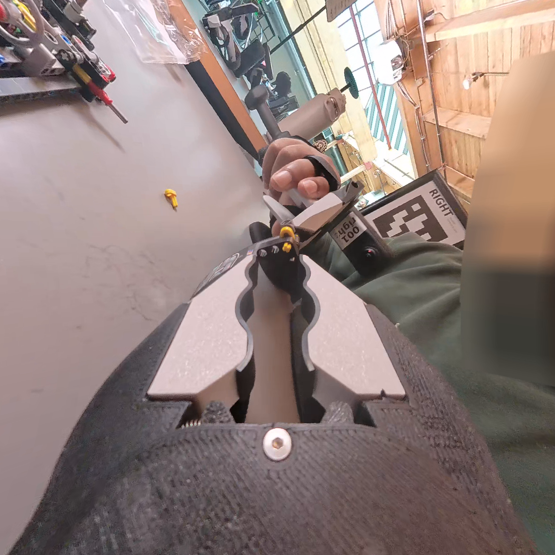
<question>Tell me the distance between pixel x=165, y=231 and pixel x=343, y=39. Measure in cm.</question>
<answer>661.4 centimetres.</answer>
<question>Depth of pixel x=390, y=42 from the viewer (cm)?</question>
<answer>373.8 centimetres.</answer>
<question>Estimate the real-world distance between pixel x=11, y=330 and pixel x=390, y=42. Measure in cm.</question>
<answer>548.1 centimetres.</answer>
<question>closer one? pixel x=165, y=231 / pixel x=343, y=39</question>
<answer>Pixel x=165, y=231.</answer>
